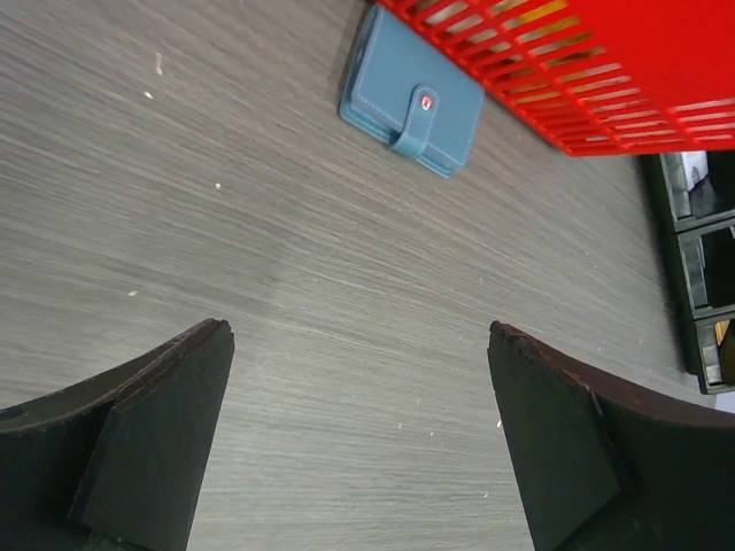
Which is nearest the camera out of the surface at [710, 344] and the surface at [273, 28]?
surface at [273, 28]

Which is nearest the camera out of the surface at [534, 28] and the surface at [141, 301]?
surface at [141, 301]

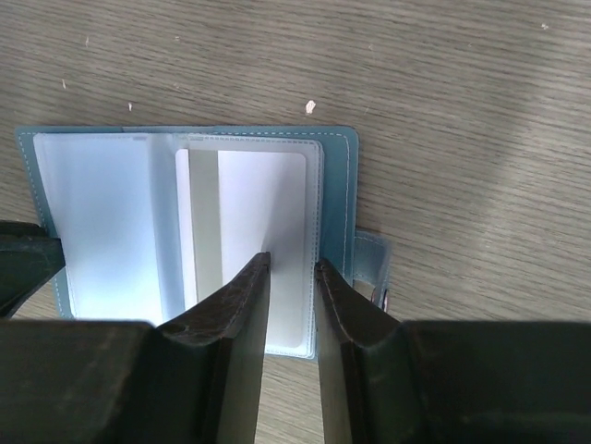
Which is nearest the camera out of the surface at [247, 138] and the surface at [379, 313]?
surface at [379, 313]

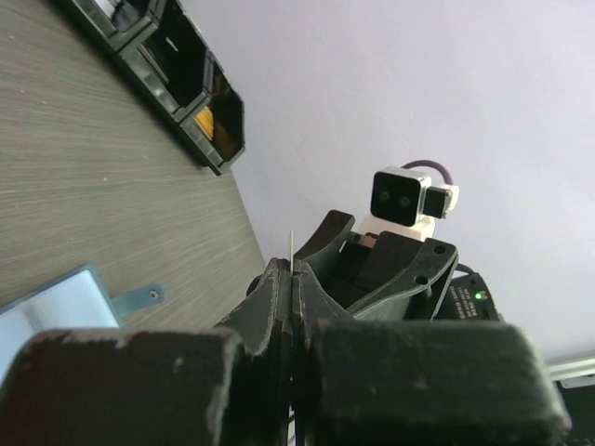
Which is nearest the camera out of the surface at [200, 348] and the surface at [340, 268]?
surface at [200, 348]

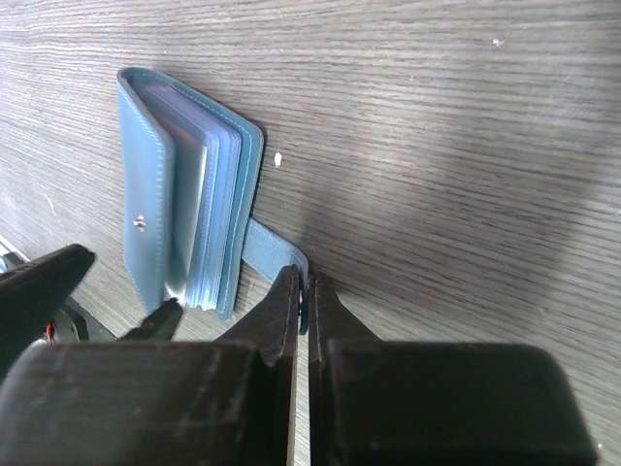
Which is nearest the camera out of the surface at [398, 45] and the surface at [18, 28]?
surface at [398, 45]

